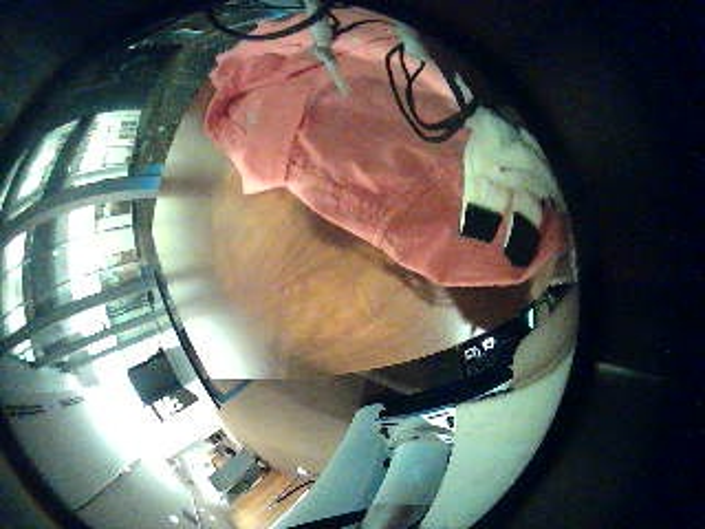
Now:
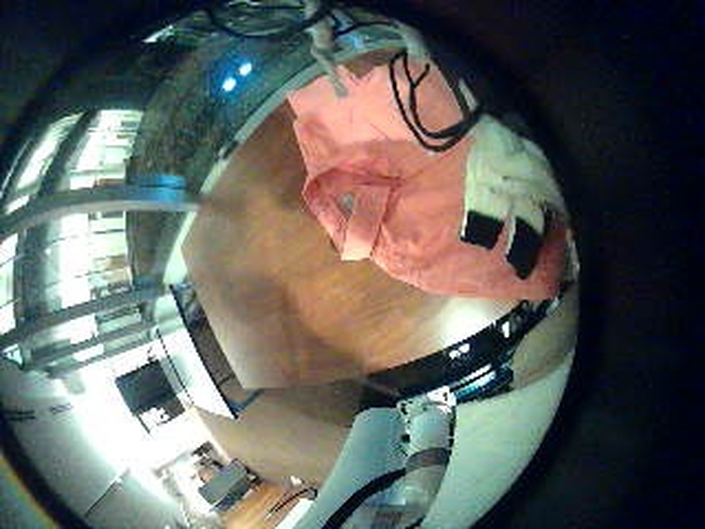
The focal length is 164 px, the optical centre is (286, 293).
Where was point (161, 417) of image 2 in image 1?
[175, 406]
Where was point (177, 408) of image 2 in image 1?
[190, 397]
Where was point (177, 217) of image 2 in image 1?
hidden
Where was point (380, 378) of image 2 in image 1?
[382, 373]
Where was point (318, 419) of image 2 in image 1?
[320, 412]
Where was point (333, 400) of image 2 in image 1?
[335, 393]
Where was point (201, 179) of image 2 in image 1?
hidden
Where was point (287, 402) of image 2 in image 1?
[289, 392]
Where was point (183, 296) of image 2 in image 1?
hidden
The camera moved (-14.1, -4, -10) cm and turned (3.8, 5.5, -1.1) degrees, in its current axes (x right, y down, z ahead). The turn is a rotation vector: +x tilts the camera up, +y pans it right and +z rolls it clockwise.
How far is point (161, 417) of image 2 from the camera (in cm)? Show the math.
Match in image 1: (175, 406)
Lens distortion: too large to triangulate
Depth ≈ 374.1 cm
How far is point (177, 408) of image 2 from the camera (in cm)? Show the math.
Match in image 1: (190, 397)
Lens distortion: too large to triangulate
Depth ≈ 425.2 cm
